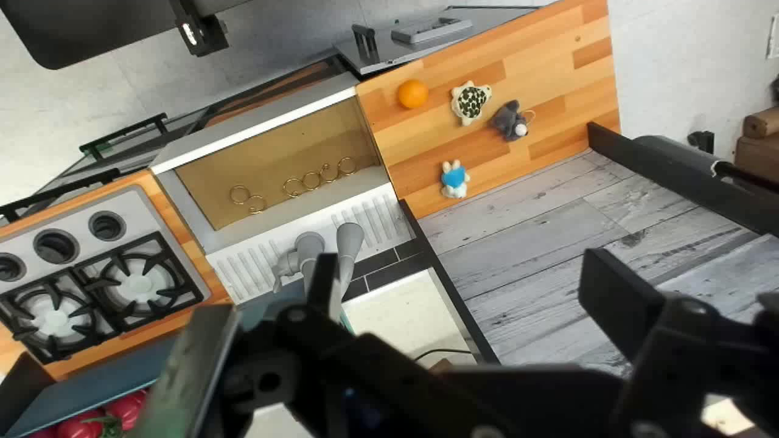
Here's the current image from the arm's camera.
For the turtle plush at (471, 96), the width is 7 cm.
